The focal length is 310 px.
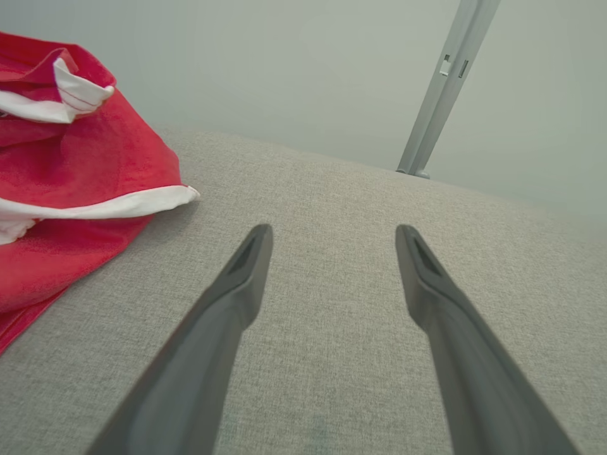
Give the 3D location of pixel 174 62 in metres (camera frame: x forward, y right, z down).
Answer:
(0.656, -0.273, -0.352)

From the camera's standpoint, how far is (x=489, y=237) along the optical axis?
0.32 m

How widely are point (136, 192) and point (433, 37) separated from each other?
617 millimetres

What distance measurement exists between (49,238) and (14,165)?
50 millimetres

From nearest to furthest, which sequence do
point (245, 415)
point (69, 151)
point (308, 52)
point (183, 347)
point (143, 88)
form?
point (183, 347) → point (245, 415) → point (69, 151) → point (308, 52) → point (143, 88)

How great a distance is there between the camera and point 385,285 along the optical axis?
0.24m

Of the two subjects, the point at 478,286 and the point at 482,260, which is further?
the point at 482,260

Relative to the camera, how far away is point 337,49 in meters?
0.60

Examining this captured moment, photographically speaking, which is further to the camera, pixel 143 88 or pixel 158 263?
pixel 143 88

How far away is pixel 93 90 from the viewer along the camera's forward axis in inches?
6.44

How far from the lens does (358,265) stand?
0.838 ft

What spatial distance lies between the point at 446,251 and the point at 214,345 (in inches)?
10.54

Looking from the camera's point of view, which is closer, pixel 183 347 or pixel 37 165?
pixel 183 347

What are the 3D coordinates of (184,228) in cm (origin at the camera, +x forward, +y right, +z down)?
(25.9, -9.7, 0.1)

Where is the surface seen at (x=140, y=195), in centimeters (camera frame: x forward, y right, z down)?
(21.3, -11.0, -2.2)

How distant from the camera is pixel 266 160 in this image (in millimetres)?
382

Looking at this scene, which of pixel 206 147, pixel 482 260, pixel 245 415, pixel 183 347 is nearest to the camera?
pixel 183 347

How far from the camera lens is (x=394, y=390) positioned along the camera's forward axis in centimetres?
18.5

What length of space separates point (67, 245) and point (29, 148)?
0.214 feet

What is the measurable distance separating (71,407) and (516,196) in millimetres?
895

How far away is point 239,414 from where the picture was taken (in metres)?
0.17

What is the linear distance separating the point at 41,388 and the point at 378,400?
0.592ft

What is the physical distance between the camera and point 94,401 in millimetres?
162
